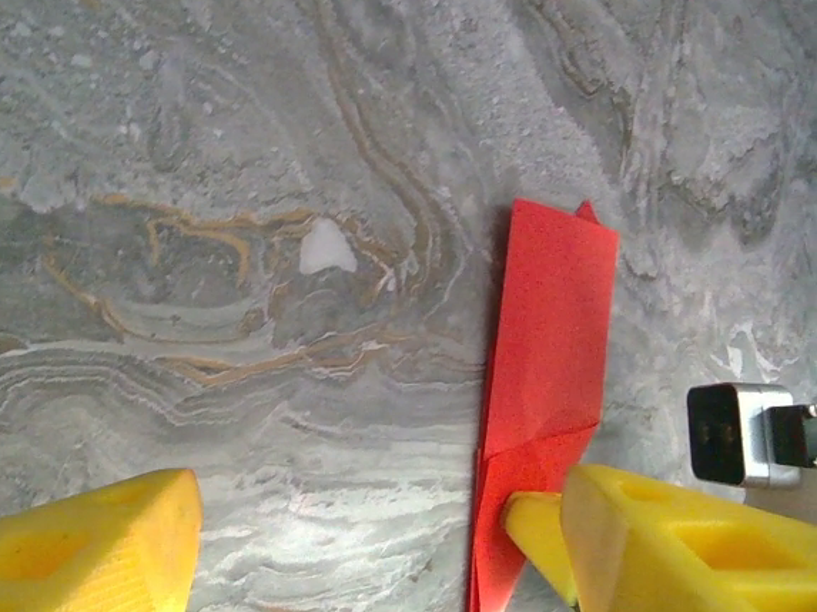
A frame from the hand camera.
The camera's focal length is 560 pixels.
Which way is the paper at x=549, y=317, left or right of the gripper jaws? Answer in a sentence.
Relative to the end effector, the paper at x=549, y=317 falls on the right.
What is the forward (approach-axis) distance from the jaw tips to the paper at x=549, y=317? Report lengths in centimeters. No need to be exact. Answer in a sentence.
The along-axis distance from the fingertips to the paper at x=549, y=317 works out to 15 cm.
